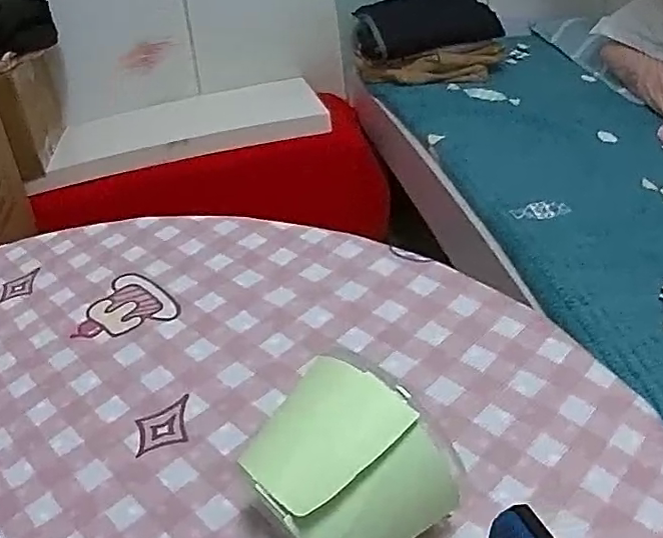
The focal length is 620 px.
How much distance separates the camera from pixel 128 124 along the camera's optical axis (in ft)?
4.690

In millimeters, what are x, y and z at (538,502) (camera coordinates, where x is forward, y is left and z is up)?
(194, -74, -78)

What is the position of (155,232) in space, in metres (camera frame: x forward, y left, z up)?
(0.358, 0.104, 0.023)

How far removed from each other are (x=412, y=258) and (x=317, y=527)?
19.0 cm

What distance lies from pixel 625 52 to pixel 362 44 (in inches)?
24.71

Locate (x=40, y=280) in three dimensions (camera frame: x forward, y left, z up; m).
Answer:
(0.329, 0.167, -0.004)

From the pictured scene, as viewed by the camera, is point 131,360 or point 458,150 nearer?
point 131,360

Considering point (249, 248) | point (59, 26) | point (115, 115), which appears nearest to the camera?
point (249, 248)

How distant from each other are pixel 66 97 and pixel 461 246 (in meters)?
1.080

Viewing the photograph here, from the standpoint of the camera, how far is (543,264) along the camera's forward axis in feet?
2.598

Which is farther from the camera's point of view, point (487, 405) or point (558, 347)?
point (558, 347)

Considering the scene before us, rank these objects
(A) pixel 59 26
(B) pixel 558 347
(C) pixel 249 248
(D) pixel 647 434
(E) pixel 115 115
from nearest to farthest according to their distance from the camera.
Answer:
(D) pixel 647 434 → (B) pixel 558 347 → (C) pixel 249 248 → (A) pixel 59 26 → (E) pixel 115 115

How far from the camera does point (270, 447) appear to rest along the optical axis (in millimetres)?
162

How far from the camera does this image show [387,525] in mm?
153

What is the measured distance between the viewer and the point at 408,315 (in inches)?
11.03

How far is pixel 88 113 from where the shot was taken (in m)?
1.499

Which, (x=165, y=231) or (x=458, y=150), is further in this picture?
(x=458, y=150)

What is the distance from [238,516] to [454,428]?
0.087 metres

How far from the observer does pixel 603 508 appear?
0.189 m

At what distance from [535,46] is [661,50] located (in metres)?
0.444

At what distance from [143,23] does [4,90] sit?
0.442 meters

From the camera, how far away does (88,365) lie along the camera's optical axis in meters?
0.268

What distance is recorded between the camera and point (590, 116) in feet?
3.888
